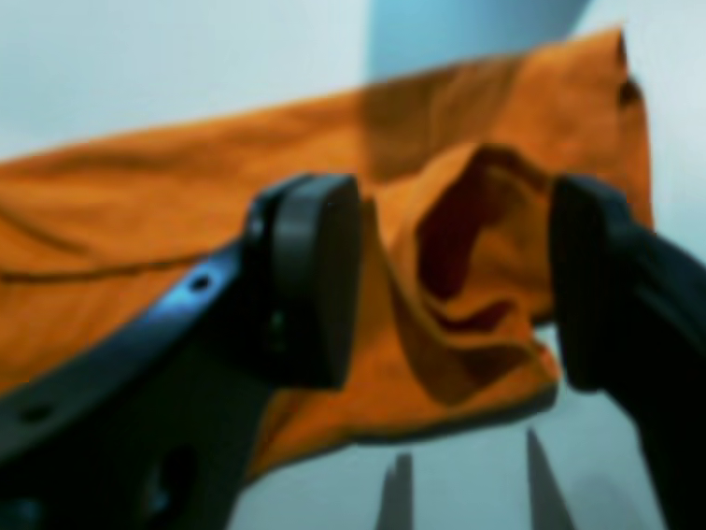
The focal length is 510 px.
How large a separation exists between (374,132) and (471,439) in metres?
0.152

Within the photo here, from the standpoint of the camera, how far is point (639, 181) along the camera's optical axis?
0.187m

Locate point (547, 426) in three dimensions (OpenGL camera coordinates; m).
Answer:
(0.075, -0.063, -0.191)

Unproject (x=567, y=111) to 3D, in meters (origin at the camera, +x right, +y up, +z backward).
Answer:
(0.090, 0.065, -0.201)

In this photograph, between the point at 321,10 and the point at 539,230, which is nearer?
the point at 539,230

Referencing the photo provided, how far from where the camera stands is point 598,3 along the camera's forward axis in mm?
211

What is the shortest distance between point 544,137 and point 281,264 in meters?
0.160

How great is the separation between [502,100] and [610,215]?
6.27 inches

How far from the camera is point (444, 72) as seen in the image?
239mm

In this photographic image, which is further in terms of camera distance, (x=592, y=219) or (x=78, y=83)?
(x=78, y=83)

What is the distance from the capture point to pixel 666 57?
19.1 cm

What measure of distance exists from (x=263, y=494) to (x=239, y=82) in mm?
222

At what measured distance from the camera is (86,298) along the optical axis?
308mm

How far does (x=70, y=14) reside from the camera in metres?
0.422

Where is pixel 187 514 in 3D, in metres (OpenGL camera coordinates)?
(-0.022, -0.034, -0.077)

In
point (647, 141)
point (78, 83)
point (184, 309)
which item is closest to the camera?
point (184, 309)

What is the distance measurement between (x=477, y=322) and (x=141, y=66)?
0.955 ft

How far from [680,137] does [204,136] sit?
0.244 meters

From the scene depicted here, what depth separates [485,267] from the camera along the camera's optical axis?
0.207m

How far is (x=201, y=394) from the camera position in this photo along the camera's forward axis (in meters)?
0.079

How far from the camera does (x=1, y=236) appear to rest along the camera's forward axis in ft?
1.105

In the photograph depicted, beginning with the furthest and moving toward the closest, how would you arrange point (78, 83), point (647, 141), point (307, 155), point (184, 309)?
point (78, 83)
point (307, 155)
point (647, 141)
point (184, 309)
